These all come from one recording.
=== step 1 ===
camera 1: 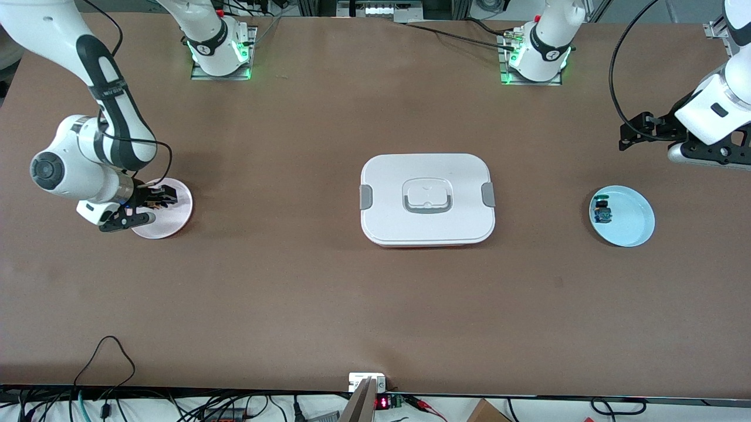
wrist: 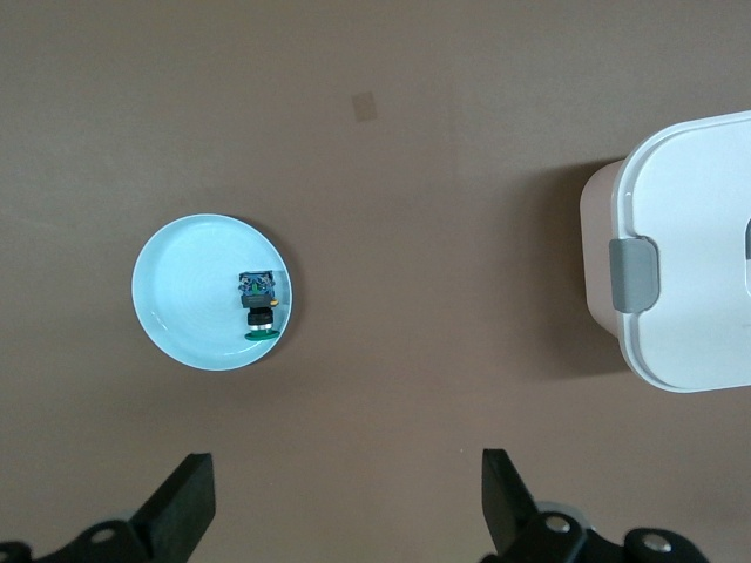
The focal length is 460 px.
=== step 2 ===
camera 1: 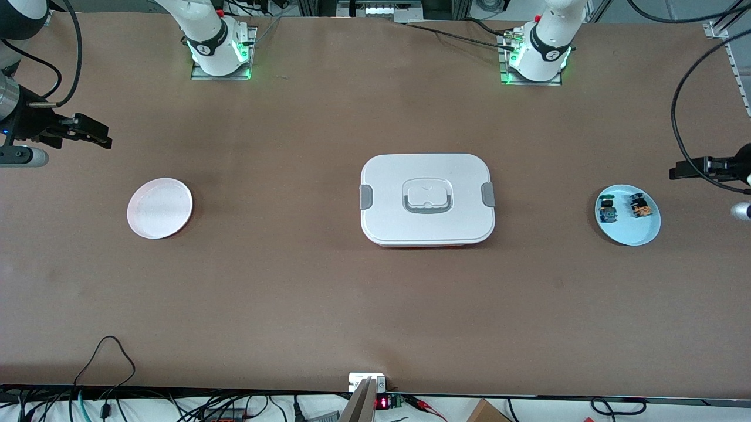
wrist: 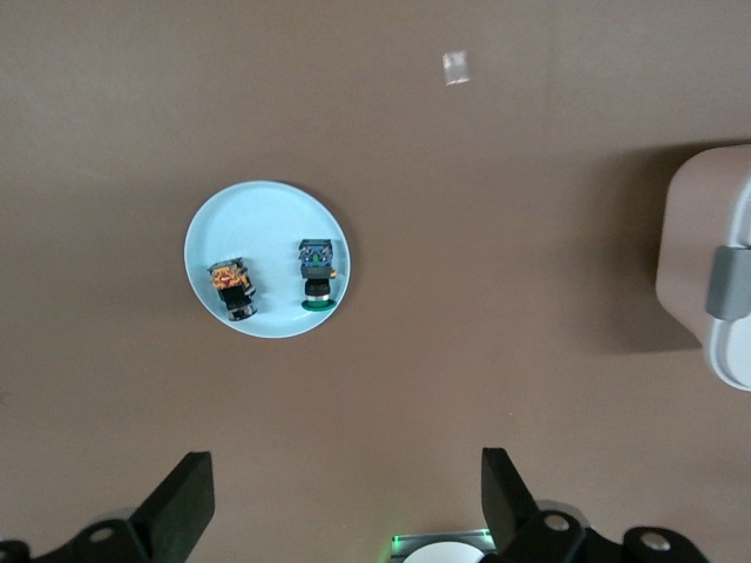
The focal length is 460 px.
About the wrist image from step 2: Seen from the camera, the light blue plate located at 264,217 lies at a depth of 510 mm.
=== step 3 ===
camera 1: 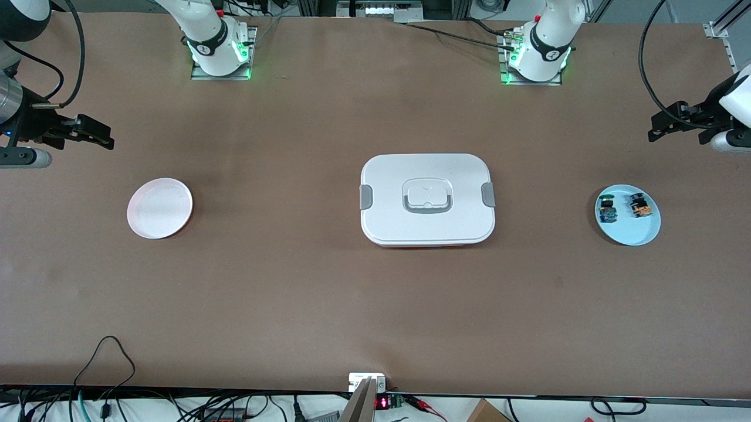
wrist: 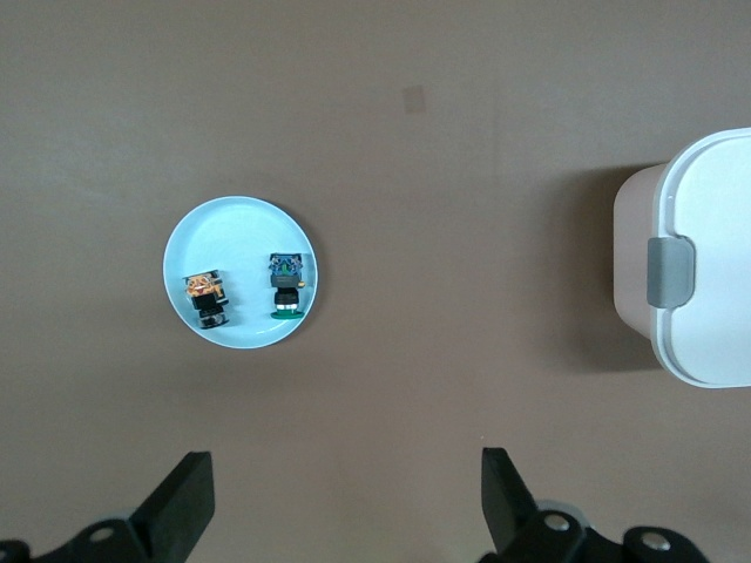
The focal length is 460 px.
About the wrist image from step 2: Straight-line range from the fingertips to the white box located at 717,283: 377 mm.
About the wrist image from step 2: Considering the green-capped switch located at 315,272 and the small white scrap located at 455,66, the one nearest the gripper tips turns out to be the green-capped switch.
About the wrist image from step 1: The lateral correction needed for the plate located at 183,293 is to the left.
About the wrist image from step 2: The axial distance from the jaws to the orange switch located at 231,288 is 349 mm.
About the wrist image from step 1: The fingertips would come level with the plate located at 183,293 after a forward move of 377 mm.
